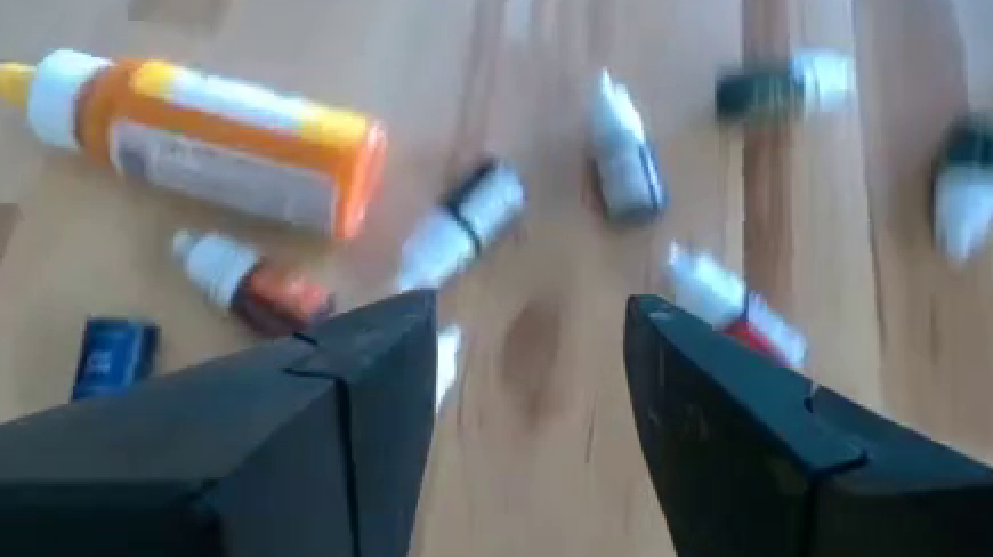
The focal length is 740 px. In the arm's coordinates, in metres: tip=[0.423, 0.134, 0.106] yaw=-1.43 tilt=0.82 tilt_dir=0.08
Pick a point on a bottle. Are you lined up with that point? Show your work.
Bottle: at (277, 156)
Spot straight below the gripper: (480, 436)
Offset right in the picture ~ -0.058 m
Offset up in the picture ~ 0.065 m
Picture right, in the arm's axes = (cos(yaw), sin(yaw)) = (cos(-1.43), sin(-1.43)) = (0.140, -0.990)
Picture up, in the arm's axes = (-sin(yaw), cos(yaw)) = (0.990, 0.140)
Move = offset right * picture right + offset up * picture up = -0.058 * (0.140, -0.990) + 0.065 * (0.990, 0.140) = (0.056, 0.067) m
New position = tip + move = (0.423, 0.134) + (0.056, 0.067) = (0.479, 0.201) m
Distance to move = sqrt(0.056**2 + 0.067**2) = 0.087 m
Lined up (within 0.02 m)? 0.087 >= 0.02, so no
